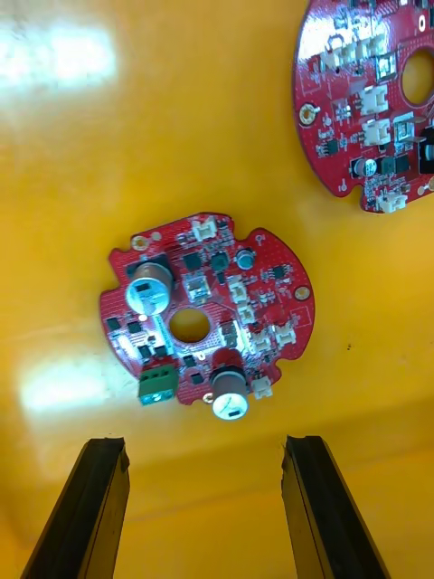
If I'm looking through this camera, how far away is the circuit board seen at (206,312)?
0.152 m
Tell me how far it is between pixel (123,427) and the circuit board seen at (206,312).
0.081 m
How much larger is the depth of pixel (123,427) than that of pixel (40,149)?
0.056 m
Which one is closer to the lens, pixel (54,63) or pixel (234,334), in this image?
pixel (54,63)
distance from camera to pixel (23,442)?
0.176 m
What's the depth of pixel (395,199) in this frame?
0.135 m
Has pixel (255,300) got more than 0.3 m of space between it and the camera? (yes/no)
no
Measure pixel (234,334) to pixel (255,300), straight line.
0.018 m
